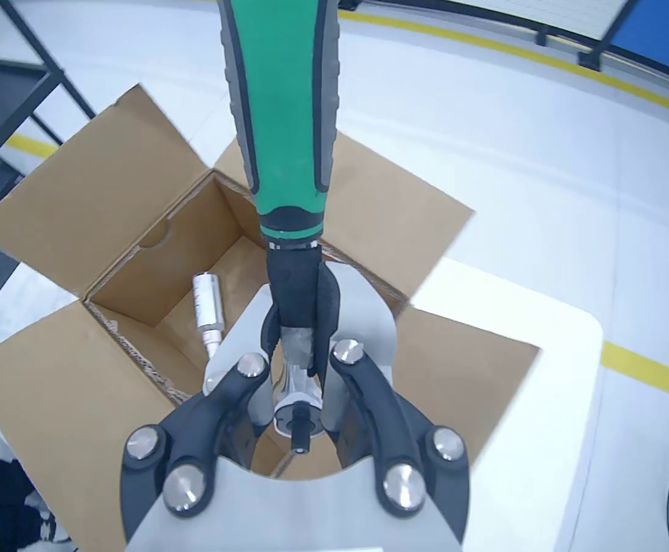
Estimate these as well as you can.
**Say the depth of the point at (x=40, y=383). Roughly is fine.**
~10in.

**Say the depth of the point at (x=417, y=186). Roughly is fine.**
~14in.

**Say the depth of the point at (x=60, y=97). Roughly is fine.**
~63in.

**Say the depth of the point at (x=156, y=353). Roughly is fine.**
~14in.

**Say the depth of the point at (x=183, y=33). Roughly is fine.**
~71in.

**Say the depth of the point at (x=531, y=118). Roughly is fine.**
~60in.

